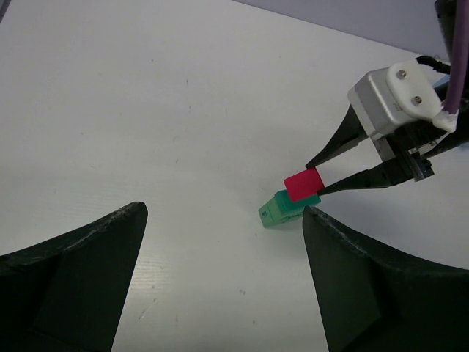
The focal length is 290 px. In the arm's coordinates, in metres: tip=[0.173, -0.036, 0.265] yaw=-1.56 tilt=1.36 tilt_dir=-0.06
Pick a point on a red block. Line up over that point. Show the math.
Red block: at (303, 185)
Going straight down, the gripper lands at: (167, 276)
Gap right in the image ~ 0.135 m
Gap up in the image ~ 0.096 m
Image right, in the arm's axes = (cos(yaw), sin(yaw)) = (cos(-1.56), sin(-1.56)) = (0.011, -1.000)
Image up, in the arm's axes = (-sin(yaw), cos(yaw)) = (1.000, 0.011)
Move = gap right * image right + gap up * image up = 0.135 * (0.011, -1.000) + 0.096 * (1.000, 0.011) = (0.097, -0.134) m
New position = tip + move = (0.173, -0.036) + (0.097, -0.134) = (0.270, -0.170) m
Length of the move = sqrt(0.097**2 + (-0.134)**2) = 0.165 m
Lined up to begin with (within 0.02 m)? 0.165 >= 0.02, so no
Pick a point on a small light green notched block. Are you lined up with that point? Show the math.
Small light green notched block: at (279, 210)
Going straight down, the gripper lands at: (167, 276)
Gap right in the image ~ 0.132 m
Gap up in the image ~ 0.084 m
Image right, in the arm's axes = (cos(yaw), sin(yaw)) = (cos(-1.56), sin(-1.56)) = (0.011, -1.000)
Image up, in the arm's axes = (-sin(yaw), cos(yaw)) = (1.000, 0.011)
Move = gap right * image right + gap up * image up = 0.132 * (0.011, -1.000) + 0.084 * (1.000, 0.011) = (0.085, -0.131) m
New position = tip + move = (0.173, -0.036) + (0.085, -0.131) = (0.258, -0.167) m
Length of the move = sqrt(0.085**2 + (-0.131)**2) = 0.156 m
Lined up (within 0.02 m)? 0.156 >= 0.02, so no
